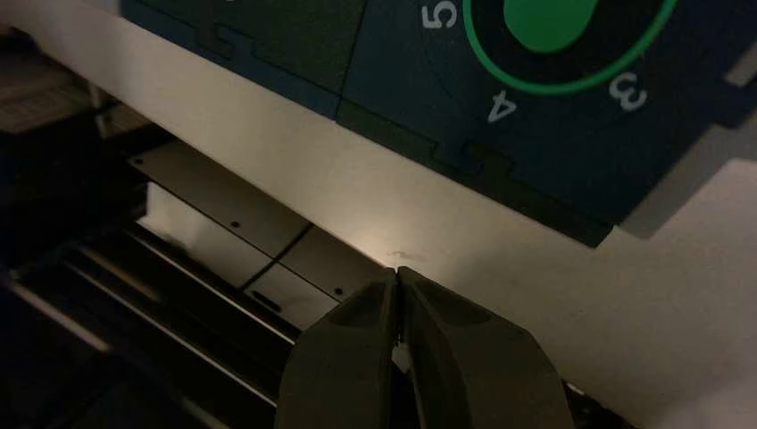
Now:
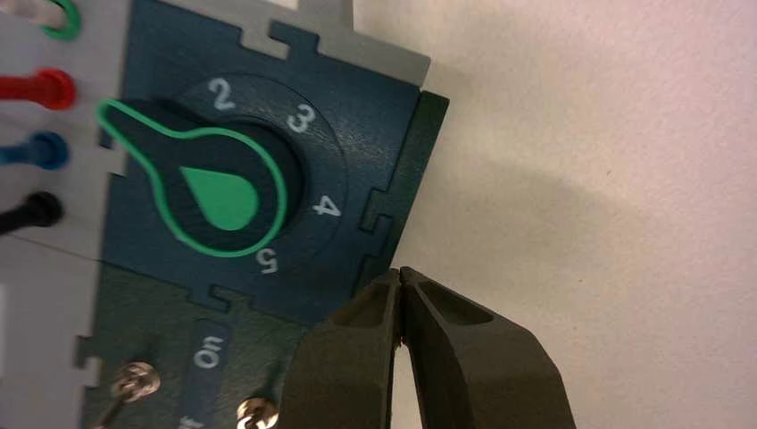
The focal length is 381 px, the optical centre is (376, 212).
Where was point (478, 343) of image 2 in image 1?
on the gripper
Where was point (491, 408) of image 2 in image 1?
on the gripper
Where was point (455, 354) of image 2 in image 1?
on the gripper
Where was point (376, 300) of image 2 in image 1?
on the gripper
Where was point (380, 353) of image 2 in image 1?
on the gripper
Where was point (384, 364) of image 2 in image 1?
on the gripper
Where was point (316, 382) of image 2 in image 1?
on the gripper
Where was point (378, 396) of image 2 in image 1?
on the gripper
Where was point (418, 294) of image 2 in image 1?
on the gripper
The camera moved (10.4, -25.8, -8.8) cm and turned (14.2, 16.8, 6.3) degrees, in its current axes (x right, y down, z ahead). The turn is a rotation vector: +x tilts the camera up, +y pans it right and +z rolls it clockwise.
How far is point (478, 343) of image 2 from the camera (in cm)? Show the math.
Match in image 1: it moves with the camera, so can't triangulate
Depth by eye ≈ 7.9 cm
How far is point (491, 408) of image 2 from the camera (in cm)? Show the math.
Match in image 1: it moves with the camera, so can't triangulate
Depth by eye ≈ 6.9 cm
